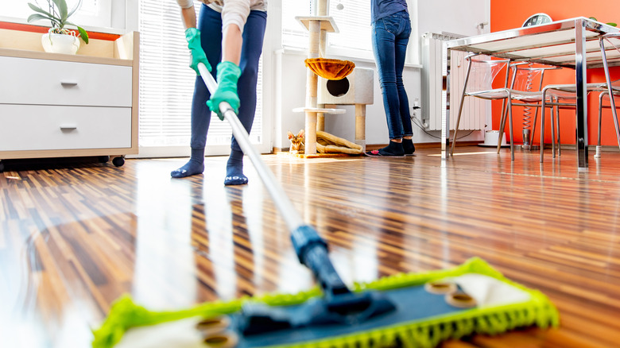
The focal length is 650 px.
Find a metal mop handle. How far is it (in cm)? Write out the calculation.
Pixel: (290, 215)
Endpoints: (198, 64), (338, 293)
Size in the image = √((338 - 198)² + (293 - 64)²) = 268 px
True size ≈ 59.5 cm
Distance from the camera = focal length × true size / size in the image = 650 × 59.5 / 268 = 144.3 cm
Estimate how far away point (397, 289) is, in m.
1.401
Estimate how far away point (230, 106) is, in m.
1.978
